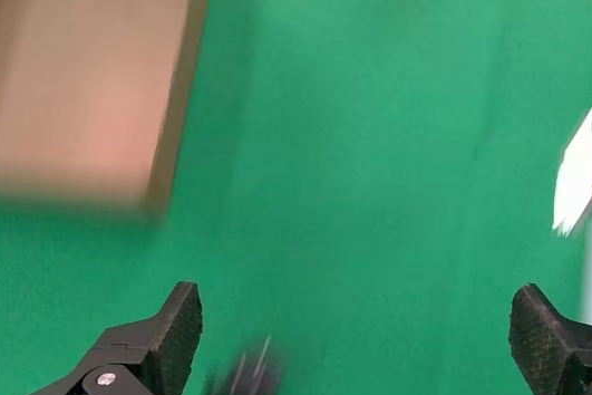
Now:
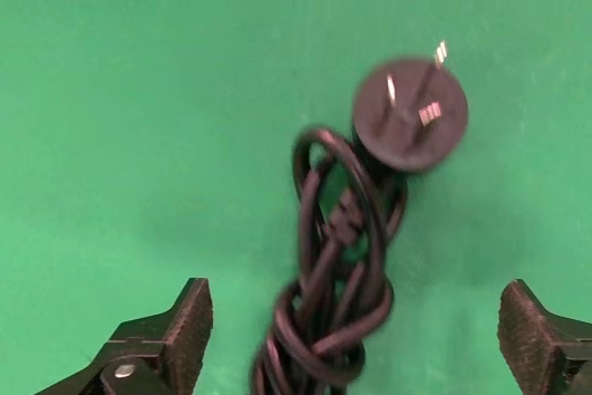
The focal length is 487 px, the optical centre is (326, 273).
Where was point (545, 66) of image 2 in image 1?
[342, 329]
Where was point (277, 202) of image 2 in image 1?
[199, 392]
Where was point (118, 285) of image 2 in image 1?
out of view
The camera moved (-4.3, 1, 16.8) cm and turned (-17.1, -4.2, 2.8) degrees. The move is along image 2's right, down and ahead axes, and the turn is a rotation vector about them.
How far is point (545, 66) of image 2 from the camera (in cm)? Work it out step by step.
In image 1: (342, 329)
Lens distortion: small
With the camera's turn undone = (342, 329) rotated by (17.1, 4.2, -2.8) degrees = (378, 181)
Parallax in x = 378 - 545 = -167 px
Pixels from centre = 378 - 326 = 52 px
Depth = (focal length * move right - pixels from centre * move ahead) / parallax = (487 * (-4.3) - 52 * 16.8) / (-167) = (-2094.1 - 873.6) / (-167) = -2967.7 / (-167) = 17.8 cm
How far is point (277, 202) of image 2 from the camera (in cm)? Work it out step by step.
In image 1: (199, 392)
Lens distortion: small
With the camera's turn undone = (199, 392) rotated by (17.1, 4.2, -2.8) degrees = (242, 249)
Parallax in y = 249 - 202 = 47 px
Pixels from centre = 249 - 273 = -24 px
Depth = (focal length * move down - pixels from centre * move ahead) / parallax = (487 * 1 - (-24) * 16.8) / 47 = (487 - (-403.2)) / 47 = 890.2 / 47 = 18.9 cm
